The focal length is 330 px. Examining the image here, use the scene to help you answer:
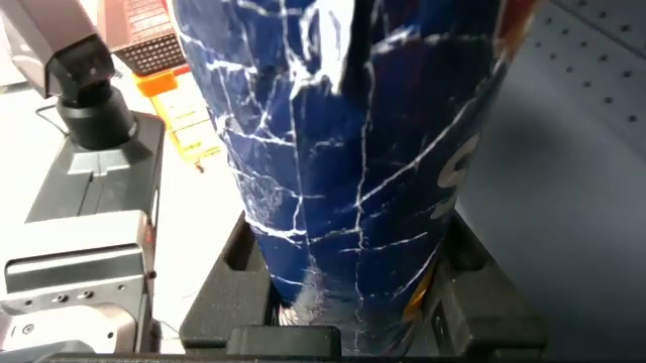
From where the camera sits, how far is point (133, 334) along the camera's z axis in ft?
1.11

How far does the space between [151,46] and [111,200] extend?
12.94 inches

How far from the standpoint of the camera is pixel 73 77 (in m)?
0.38

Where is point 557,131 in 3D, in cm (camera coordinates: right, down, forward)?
(22.2, -4.6, 30.6)

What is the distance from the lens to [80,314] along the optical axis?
33.7 centimetres

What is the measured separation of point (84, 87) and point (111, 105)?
0.05m

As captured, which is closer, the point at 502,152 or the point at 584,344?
the point at 584,344

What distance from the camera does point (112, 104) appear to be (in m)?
0.45

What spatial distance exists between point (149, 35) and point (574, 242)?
681mm

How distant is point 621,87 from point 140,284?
1.648ft

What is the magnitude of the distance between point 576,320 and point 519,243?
57mm

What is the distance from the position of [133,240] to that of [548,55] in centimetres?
49.2

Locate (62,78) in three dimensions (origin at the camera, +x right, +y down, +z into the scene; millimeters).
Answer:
(-298, -119, 378)

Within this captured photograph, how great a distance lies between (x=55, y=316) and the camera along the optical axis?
336 millimetres

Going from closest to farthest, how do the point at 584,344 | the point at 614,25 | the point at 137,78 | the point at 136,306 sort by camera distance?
the point at 584,344
the point at 614,25
the point at 136,306
the point at 137,78

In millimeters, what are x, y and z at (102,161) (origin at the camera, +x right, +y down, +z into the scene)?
(-301, -26, 453)

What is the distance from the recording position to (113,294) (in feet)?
1.20

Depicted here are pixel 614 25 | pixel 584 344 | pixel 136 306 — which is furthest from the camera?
pixel 136 306

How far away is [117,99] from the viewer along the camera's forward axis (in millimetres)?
454

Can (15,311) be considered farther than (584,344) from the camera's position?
Yes

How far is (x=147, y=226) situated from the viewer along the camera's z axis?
16.18 inches

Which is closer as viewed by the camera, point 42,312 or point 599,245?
point 599,245

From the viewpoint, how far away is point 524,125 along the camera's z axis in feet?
1.04
